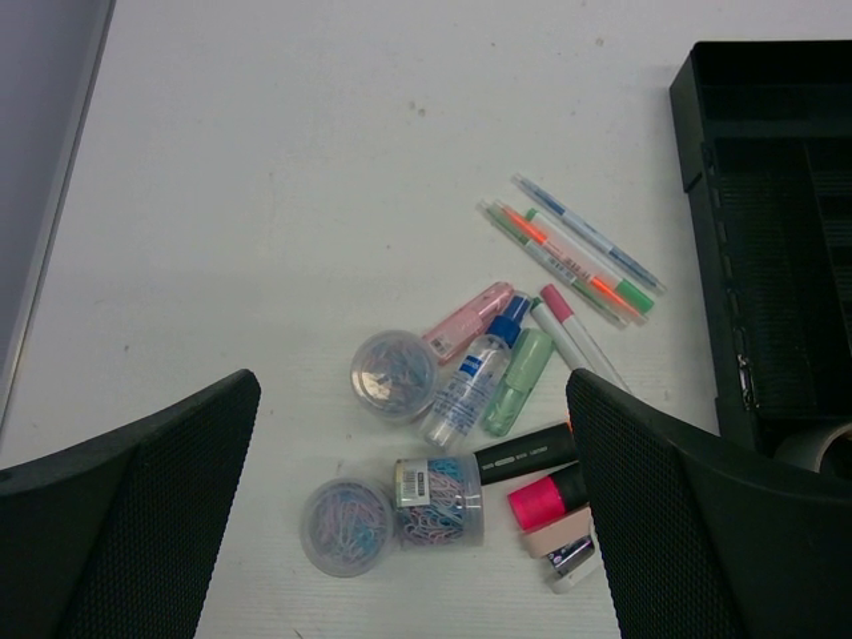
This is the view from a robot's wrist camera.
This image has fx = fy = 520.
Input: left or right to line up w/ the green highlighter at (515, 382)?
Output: right
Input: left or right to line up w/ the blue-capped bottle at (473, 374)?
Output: right
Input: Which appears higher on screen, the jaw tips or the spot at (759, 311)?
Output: the spot at (759, 311)
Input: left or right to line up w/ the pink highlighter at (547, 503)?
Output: right
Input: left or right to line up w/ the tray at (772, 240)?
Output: right
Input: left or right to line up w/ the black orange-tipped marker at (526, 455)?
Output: right
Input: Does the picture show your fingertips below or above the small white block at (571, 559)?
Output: above
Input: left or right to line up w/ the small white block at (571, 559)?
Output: right
